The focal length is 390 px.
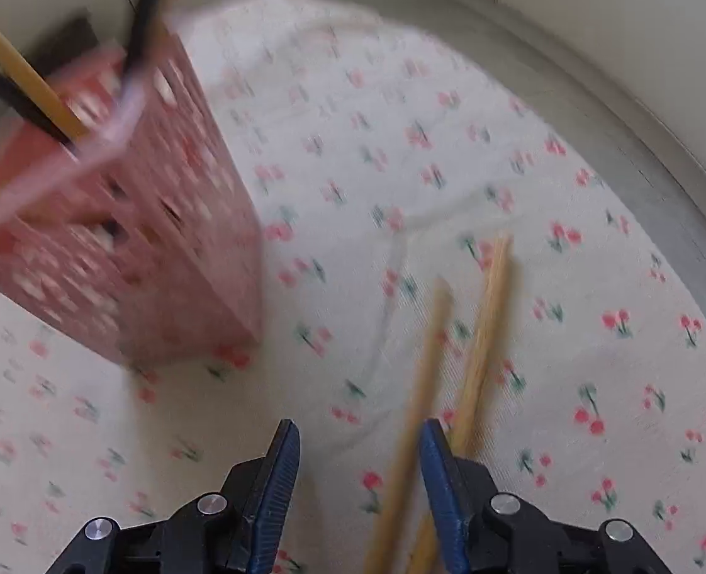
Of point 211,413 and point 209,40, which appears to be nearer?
point 211,413

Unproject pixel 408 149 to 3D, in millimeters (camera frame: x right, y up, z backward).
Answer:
(28, 71, -189)

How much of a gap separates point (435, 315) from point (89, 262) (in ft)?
0.385

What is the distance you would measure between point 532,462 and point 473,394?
0.108ft

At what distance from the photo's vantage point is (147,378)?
14.5 centimetres

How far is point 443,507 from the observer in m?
0.079

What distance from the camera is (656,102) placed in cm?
44.0

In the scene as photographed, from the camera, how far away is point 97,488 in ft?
0.405

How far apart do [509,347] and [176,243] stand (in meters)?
0.117

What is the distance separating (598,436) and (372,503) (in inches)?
3.42

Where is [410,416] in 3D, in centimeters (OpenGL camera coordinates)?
(2.0, -4.4, -12.8)

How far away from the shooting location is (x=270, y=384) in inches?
5.46

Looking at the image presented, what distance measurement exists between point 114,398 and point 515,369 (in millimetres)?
167

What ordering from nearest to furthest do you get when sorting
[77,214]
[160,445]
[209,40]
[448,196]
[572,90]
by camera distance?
[77,214] → [160,445] → [448,196] → [209,40] → [572,90]

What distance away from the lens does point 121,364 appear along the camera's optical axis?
0.462 feet

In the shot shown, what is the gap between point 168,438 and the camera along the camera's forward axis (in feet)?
0.433

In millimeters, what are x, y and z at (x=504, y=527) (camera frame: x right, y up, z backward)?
(31, -49, -64)

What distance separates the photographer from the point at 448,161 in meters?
0.183

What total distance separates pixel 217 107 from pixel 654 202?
2.039 feet

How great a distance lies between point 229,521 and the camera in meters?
0.070

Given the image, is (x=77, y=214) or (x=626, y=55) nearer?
(x=77, y=214)

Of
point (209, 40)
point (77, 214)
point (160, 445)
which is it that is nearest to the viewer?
point (77, 214)

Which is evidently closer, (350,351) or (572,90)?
(350,351)
